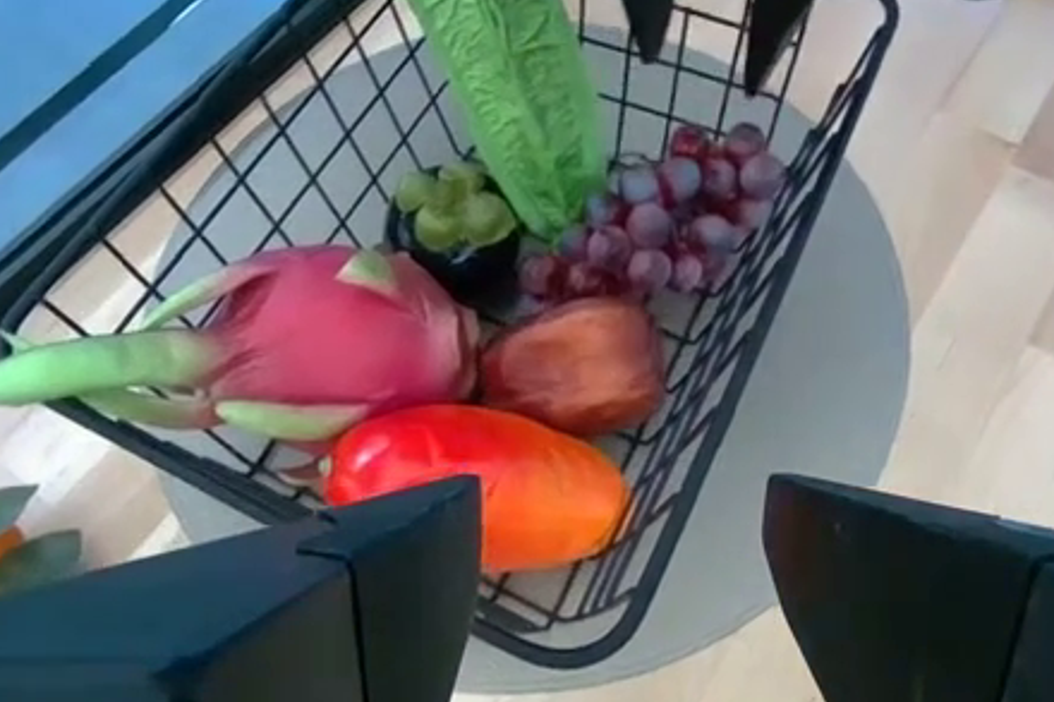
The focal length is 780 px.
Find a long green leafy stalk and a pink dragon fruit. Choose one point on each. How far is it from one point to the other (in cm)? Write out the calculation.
Long green leafy stalk: pixel (509, 73), depth ≈ 30.3 cm
Pink dragon fruit: pixel (317, 334), depth ≈ 24.9 cm
Gap in the image plane ≈ 12.1 cm
Depth gap = 30.3 - 24.9 = 5.4 cm
Total distance = √(gap in the image plane² + depth gap²) = √(12.1² + 5.4²) = 13.3 cm
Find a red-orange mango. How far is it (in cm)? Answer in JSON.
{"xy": [542, 492], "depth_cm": 25.1}
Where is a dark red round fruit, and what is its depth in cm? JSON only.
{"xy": [573, 362], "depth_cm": 28.7}
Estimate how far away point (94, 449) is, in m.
0.360
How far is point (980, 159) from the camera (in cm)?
41.6
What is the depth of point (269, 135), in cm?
43.6
